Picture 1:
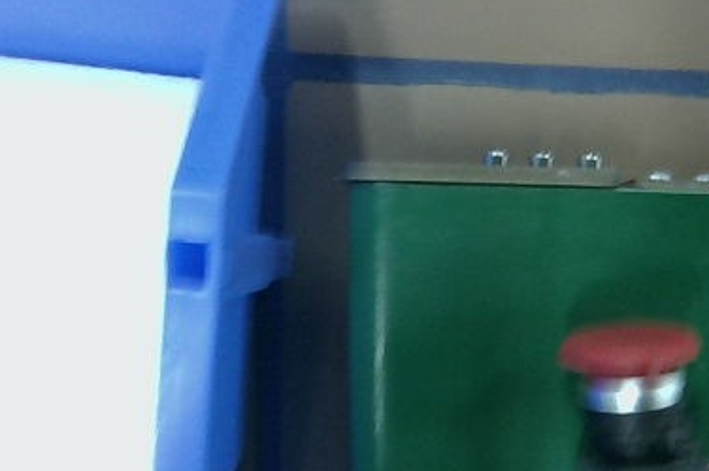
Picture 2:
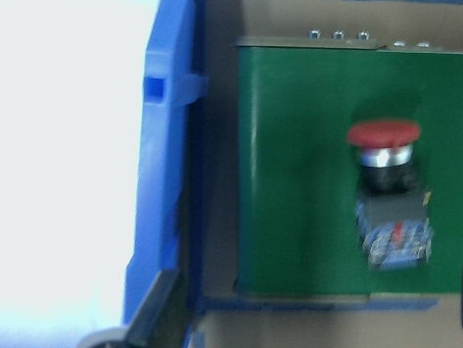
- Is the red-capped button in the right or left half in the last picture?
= right
